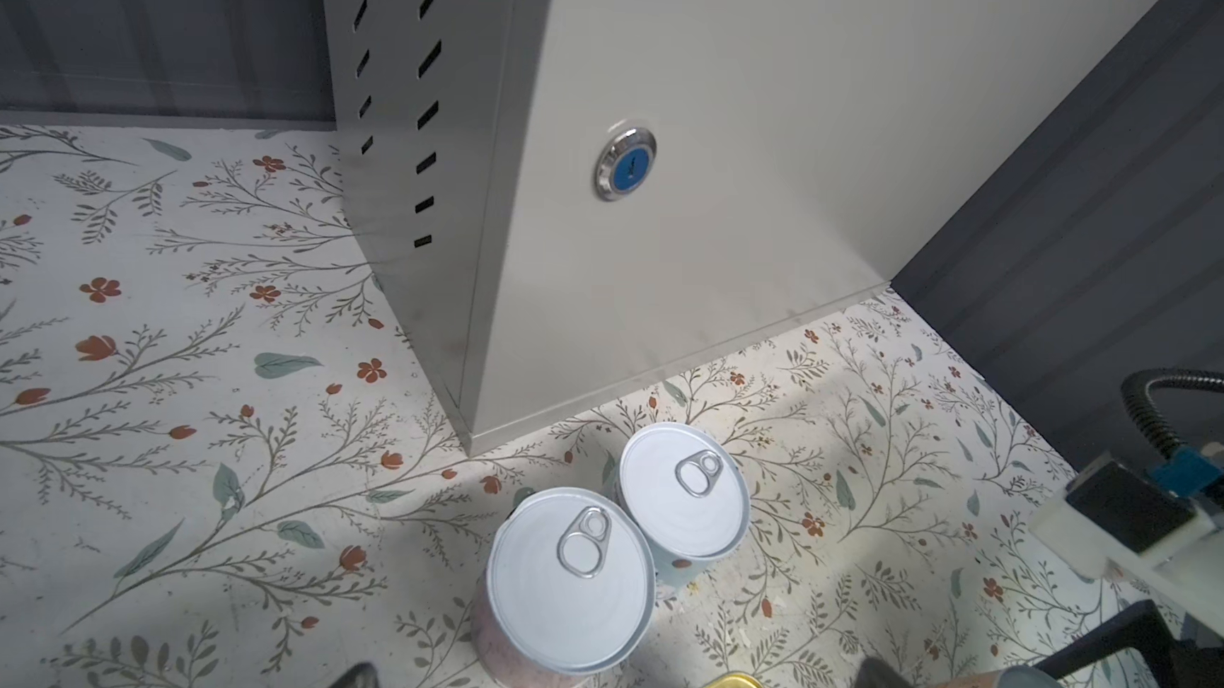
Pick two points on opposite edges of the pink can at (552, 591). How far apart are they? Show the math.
True size ~ 7.3 cm
Endpoints: (484, 572), (651, 619)
Size in the image = sqrt((651 - 484)**2 + (619 - 572)**2) = 173 px
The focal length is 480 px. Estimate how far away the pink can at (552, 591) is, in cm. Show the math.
Distance = focal length * true size / size in the image = 480 * 7.3 / 173 = 20.3 cm
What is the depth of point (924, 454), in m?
0.44
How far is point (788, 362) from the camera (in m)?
0.45
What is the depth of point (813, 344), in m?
0.48
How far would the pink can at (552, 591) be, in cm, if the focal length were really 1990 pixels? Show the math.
Distance = focal length * true size / size in the image = 1990 * 7.3 / 173 = 84.0 cm
